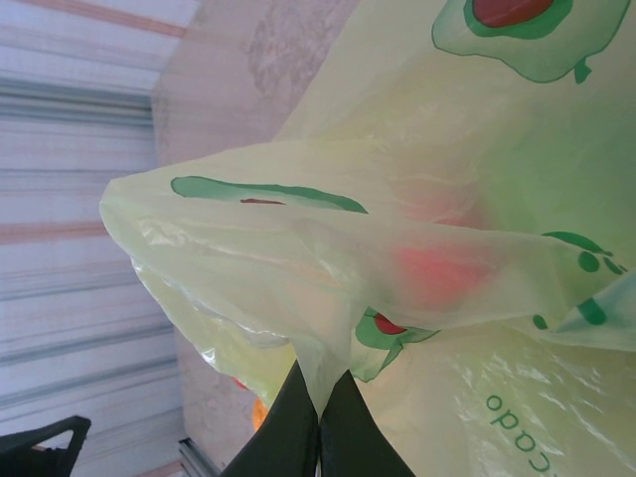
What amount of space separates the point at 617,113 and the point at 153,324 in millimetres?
856

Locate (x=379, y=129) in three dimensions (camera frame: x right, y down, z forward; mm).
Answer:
(44, -74, 272)

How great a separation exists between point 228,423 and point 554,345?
519 millimetres

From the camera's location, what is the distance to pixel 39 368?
28.22 inches

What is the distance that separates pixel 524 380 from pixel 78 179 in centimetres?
84.0

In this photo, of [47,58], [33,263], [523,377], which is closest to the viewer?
[523,377]

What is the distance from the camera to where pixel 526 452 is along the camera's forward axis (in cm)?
20.2

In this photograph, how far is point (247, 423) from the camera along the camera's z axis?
1.712 feet

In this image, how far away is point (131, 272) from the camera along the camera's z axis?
81.9 cm

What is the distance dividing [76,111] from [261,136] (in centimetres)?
56.3

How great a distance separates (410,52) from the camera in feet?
0.808

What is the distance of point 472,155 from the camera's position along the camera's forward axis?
0.720 ft

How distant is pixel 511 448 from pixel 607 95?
0.181 m

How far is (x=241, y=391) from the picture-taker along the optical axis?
1.741ft

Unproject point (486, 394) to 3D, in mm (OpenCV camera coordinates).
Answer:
(95, 88, 216)

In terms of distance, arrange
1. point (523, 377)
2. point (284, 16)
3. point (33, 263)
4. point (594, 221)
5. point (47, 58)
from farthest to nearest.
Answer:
point (33, 263) > point (47, 58) > point (284, 16) > point (523, 377) > point (594, 221)

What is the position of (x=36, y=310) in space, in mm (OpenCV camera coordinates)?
(-520, 138, 721)

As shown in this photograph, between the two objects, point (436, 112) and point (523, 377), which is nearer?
point (523, 377)

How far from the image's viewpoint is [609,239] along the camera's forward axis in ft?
0.542

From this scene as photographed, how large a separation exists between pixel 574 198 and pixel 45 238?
0.845 metres

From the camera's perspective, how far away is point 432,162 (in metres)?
0.238

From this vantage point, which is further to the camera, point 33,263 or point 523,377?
point 33,263

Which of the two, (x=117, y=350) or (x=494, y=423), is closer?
(x=494, y=423)
